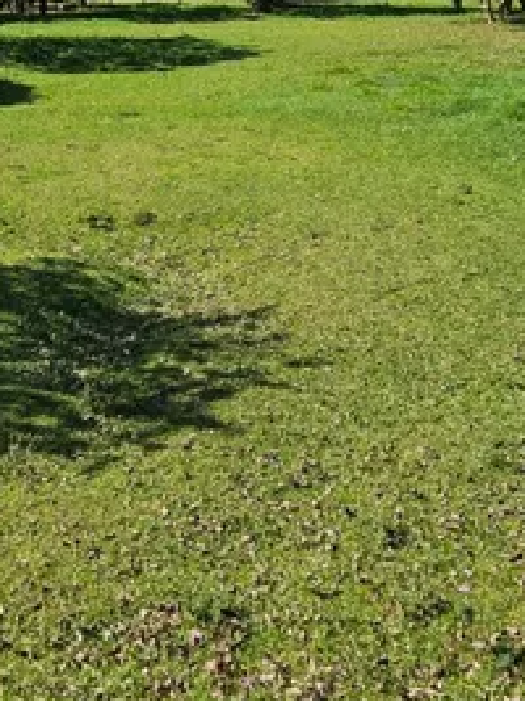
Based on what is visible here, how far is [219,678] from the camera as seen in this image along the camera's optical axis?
4.50m

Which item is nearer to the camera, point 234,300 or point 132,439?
point 132,439

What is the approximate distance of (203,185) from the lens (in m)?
13.3

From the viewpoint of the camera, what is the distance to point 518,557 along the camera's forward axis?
17.3 feet

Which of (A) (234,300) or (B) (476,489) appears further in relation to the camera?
(A) (234,300)

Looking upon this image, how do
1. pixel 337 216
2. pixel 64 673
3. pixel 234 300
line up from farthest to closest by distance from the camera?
pixel 337 216, pixel 234 300, pixel 64 673

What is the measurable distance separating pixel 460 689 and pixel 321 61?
954 inches

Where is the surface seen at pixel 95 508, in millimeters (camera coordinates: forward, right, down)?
(5862, -930, 851)

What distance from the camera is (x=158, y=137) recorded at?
16.7 metres

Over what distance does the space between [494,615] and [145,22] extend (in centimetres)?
4048

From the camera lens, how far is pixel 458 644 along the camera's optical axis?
4.66 m

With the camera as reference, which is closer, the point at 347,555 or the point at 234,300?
the point at 347,555

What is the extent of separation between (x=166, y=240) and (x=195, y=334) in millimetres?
2999

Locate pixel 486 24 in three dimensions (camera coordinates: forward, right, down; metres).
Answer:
(38.13, 8.95, -12.95)

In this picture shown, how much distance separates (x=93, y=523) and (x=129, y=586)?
666mm

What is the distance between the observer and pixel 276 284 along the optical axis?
31.9 feet

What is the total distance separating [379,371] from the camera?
7.62 metres

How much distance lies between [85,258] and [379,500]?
19.1 ft

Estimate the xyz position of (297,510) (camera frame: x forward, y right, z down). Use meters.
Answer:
(5.77, 0.20, 0.86)

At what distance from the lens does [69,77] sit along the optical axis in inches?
962

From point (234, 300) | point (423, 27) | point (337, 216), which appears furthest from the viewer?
point (423, 27)

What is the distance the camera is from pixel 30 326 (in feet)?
28.3

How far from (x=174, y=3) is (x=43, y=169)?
1883 inches
